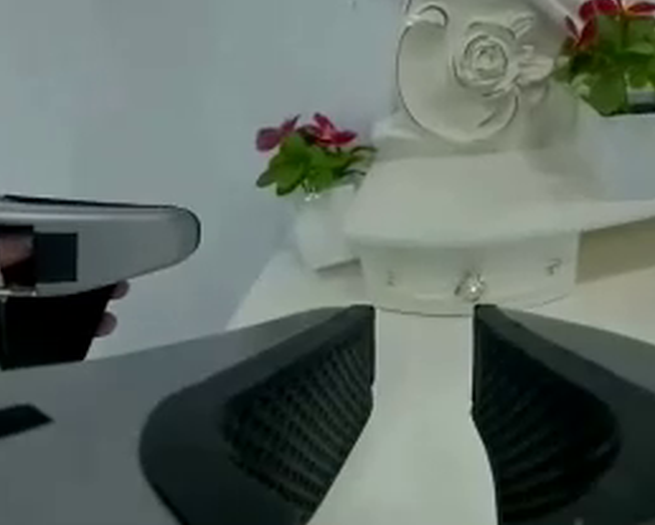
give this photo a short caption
gripper reaching toward ornate white furniture

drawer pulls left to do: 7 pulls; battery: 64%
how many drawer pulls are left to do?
7 pulls

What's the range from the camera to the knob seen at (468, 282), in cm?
It's about 27.7 cm away.

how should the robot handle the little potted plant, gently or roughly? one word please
gently

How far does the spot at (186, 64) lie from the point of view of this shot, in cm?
Looks like 38.2 cm.

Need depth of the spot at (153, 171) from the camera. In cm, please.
The depth is 46.0 cm.

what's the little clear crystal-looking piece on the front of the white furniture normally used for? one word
pulling

